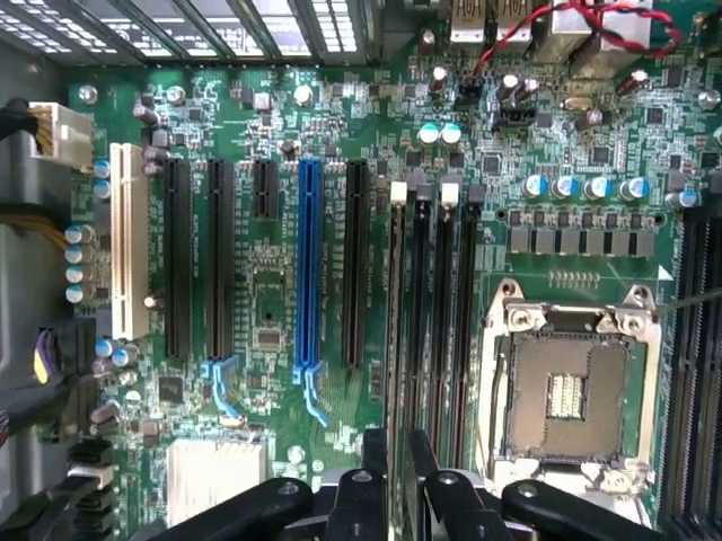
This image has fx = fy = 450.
Should someone behind the camera, looking the same way, grab the square processor socket at (568, 377) with their left or right hand if they want to reach across their body? -> Left.
Would the left arm have the shorter reach to the green motherboard at (555, 248), if arms stood at the photo's left and right edges? -> No.
